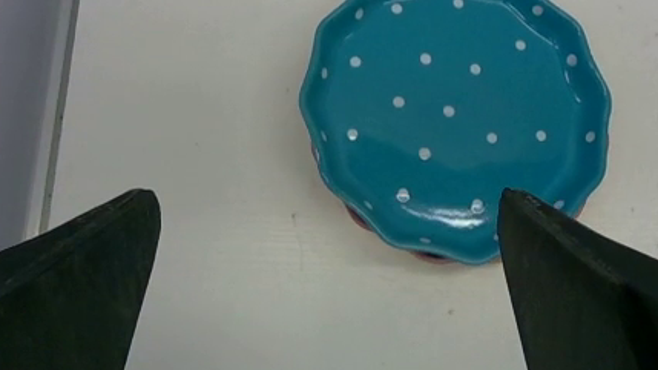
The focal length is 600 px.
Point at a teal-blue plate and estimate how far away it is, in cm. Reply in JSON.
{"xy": [456, 89], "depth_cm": 38.3}
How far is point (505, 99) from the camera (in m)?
0.383
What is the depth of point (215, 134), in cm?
43.5
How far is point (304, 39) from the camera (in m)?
0.452
